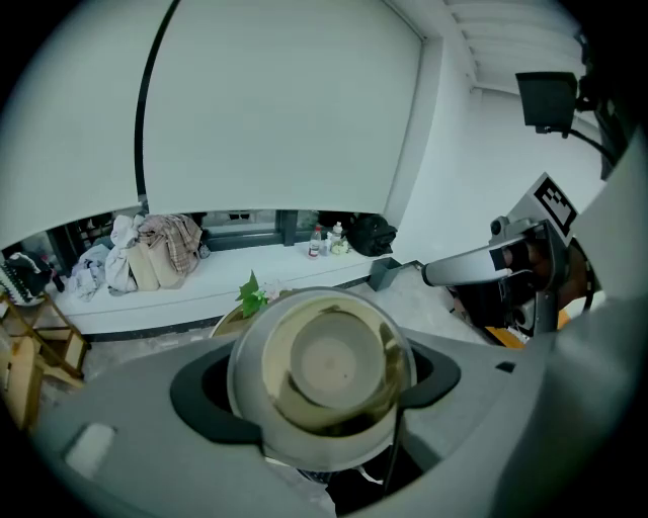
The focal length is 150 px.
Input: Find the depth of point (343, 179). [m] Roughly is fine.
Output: 1.01 m
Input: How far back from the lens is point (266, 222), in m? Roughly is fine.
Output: 1.21 m
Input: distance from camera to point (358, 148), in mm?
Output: 923 mm
